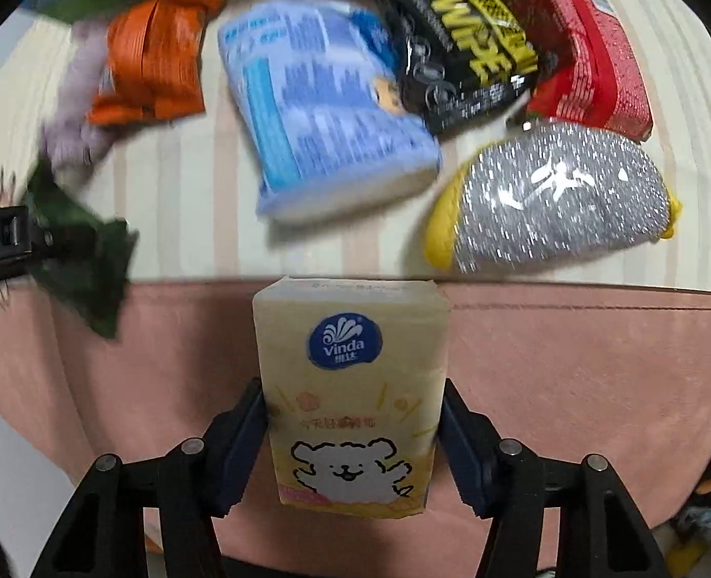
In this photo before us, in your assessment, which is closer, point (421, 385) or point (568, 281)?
point (421, 385)

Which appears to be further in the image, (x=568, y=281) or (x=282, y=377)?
(x=568, y=281)

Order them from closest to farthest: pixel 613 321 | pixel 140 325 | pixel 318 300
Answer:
pixel 318 300
pixel 613 321
pixel 140 325

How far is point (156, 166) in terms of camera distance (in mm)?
139

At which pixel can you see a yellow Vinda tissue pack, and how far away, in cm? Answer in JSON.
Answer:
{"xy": [353, 396], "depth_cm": 9.3}

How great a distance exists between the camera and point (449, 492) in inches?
5.73

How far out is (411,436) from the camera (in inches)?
3.69

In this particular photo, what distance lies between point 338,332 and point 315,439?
40 mm

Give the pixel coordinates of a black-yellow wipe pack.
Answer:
[455,32]

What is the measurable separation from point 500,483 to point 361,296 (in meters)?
0.07

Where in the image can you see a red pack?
(594, 52)

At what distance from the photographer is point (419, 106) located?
0.10 meters

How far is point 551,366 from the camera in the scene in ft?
0.41

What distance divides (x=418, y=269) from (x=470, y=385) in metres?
0.06

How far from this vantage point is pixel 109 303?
14.9 cm

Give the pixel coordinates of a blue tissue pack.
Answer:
[322, 114]

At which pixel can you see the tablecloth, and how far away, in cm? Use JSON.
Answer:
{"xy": [584, 365], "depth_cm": 12.3}

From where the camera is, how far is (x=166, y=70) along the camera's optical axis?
0.352 ft

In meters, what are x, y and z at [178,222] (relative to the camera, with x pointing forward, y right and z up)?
(0.141, -0.090, 0.034)

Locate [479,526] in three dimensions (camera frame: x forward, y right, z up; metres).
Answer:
(0.148, 0.080, -0.151)

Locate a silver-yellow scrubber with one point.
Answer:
[558,196]

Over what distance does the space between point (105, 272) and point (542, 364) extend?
0.24m

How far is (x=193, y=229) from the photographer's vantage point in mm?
140
